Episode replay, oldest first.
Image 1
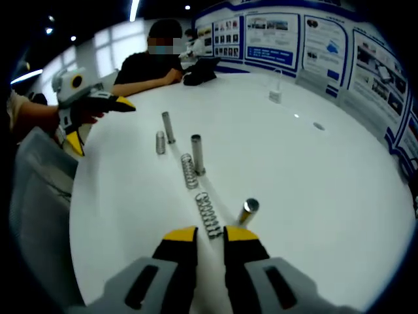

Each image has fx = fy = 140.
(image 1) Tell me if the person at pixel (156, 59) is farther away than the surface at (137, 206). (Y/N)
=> Y.
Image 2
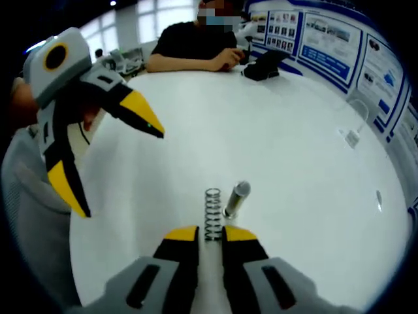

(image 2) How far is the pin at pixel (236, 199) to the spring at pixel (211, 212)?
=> 49 millimeters.
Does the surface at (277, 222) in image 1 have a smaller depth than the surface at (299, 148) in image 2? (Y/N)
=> Y.
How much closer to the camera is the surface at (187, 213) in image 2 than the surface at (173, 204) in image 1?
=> 22 millimeters.
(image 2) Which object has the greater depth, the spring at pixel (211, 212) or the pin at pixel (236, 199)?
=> The spring.
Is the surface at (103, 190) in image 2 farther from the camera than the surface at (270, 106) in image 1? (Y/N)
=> N.
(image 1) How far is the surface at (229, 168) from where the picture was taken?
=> 190 millimeters.
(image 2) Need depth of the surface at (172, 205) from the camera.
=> 134 millimeters.
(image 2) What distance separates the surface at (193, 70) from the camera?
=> 419 millimeters.
